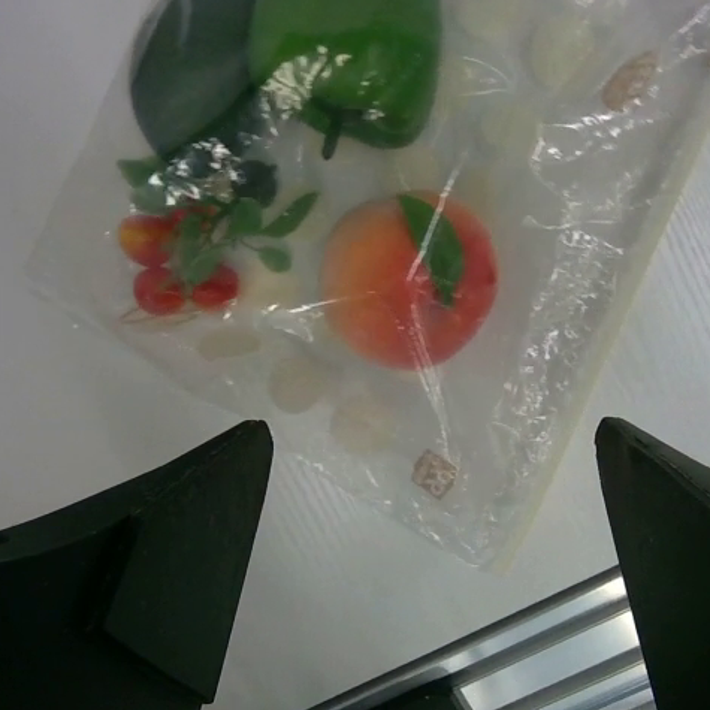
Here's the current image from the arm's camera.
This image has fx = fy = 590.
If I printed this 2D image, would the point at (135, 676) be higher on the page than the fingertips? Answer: no
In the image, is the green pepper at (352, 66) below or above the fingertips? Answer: above
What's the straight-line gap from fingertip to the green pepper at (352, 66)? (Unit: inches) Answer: 5.9 inches
